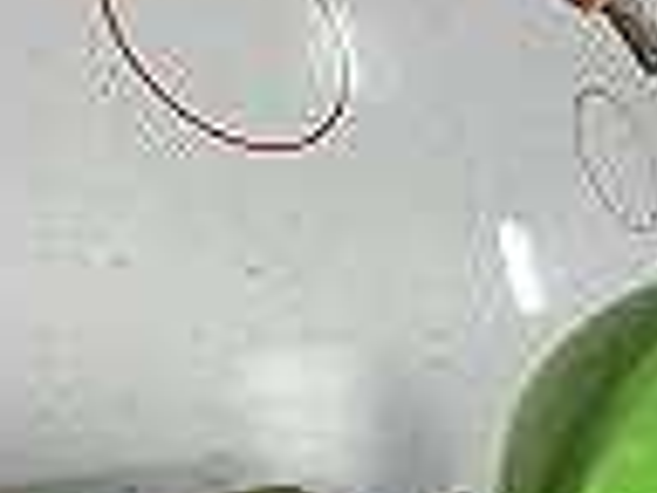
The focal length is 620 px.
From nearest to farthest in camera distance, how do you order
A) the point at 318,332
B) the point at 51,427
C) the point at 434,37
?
the point at 51,427 → the point at 318,332 → the point at 434,37

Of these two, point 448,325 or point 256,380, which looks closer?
point 256,380

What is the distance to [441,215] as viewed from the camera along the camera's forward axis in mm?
351

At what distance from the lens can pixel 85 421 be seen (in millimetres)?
214

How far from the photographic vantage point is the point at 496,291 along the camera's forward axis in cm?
36.2

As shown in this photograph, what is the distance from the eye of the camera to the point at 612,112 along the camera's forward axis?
0.521 metres

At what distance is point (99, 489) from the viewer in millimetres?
210

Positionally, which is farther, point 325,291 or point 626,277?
point 626,277

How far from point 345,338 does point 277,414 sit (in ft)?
0.163

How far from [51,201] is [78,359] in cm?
5.6

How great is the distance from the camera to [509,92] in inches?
17.05

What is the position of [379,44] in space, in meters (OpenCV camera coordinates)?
(0.030, -0.117, 0.362)

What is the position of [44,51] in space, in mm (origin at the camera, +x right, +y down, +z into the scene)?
(-105, -72, 242)

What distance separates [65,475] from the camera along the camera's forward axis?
0.206 metres

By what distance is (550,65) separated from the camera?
480 millimetres

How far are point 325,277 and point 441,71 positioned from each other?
6.97 inches

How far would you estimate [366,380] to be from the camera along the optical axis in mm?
286

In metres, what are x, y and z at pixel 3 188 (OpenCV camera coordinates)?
(-0.109, -0.019, 0.220)

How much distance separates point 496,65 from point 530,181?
0.087m

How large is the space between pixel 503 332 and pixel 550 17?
0.294 metres

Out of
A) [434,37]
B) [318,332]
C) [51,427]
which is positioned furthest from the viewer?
[434,37]

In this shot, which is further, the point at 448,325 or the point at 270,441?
the point at 448,325

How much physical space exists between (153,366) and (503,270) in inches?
8.75
